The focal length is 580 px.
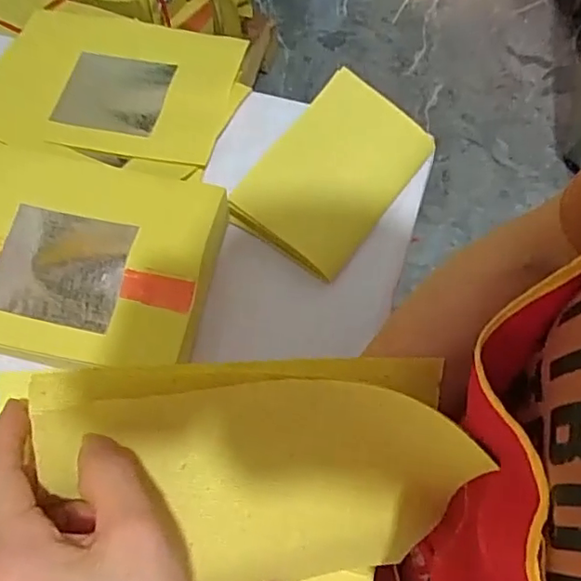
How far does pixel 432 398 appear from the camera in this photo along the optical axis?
1.076ft

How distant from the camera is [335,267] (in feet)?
1.61

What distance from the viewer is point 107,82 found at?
559 millimetres

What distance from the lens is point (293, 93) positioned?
1.75m

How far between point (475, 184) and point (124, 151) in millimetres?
1251

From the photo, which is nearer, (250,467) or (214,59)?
(250,467)

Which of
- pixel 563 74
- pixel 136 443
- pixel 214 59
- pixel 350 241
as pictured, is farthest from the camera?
pixel 563 74

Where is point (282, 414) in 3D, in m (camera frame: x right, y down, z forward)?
(-0.004, 0.060, 0.279)

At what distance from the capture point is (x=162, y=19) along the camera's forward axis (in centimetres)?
112.2

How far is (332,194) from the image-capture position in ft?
1.65

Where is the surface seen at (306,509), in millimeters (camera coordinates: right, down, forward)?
(8, 115, 302)

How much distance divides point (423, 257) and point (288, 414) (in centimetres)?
126.8

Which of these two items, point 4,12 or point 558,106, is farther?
point 558,106

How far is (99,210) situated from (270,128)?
18.8cm

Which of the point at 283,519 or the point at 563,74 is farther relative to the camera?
the point at 563,74

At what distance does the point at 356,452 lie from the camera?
302 mm

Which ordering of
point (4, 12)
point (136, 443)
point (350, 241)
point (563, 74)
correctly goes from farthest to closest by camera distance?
point (563, 74)
point (4, 12)
point (350, 241)
point (136, 443)

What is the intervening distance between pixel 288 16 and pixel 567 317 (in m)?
1.69

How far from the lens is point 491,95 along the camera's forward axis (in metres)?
1.71

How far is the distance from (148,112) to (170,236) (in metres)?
0.17

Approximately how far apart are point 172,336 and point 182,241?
75 mm

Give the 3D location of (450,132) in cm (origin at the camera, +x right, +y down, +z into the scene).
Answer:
(43.9, -43.4, 163.7)

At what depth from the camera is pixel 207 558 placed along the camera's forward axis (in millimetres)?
284
